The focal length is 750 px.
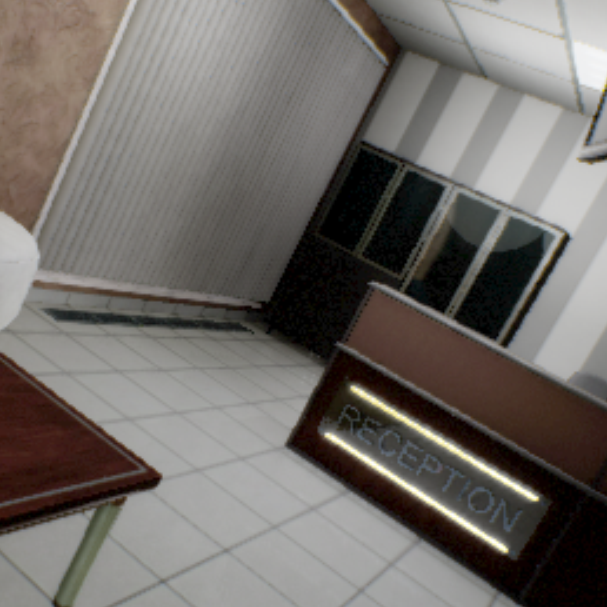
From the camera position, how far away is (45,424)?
222cm

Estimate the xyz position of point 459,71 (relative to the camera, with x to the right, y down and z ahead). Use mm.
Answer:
(1557, -2361, 8055)

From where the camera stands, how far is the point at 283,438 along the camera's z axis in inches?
197

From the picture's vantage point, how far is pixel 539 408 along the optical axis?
4.30 m

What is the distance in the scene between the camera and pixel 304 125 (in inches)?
276

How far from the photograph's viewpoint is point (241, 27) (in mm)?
5512

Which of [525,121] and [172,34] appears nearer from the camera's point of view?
[172,34]

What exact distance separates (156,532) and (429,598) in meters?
1.52

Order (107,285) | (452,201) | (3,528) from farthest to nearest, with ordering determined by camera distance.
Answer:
1. (452,201)
2. (107,285)
3. (3,528)

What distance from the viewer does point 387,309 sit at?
4659mm

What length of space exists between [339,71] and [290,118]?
78cm

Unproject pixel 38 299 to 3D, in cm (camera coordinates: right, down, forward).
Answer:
(-190, -2, 519)

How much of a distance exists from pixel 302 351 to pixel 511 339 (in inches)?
82.8

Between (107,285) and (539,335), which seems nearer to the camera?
(107,285)

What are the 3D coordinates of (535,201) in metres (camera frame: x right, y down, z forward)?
(2.22, -0.98, 7.70)

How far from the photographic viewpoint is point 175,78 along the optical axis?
206 inches

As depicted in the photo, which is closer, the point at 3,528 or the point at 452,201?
the point at 3,528

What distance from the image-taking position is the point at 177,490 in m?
3.50

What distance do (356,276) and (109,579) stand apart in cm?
545

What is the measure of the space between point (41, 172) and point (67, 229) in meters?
0.47

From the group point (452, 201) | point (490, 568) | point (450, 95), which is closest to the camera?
point (490, 568)

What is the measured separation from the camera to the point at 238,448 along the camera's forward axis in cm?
443

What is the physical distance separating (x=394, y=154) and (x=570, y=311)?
2425 mm
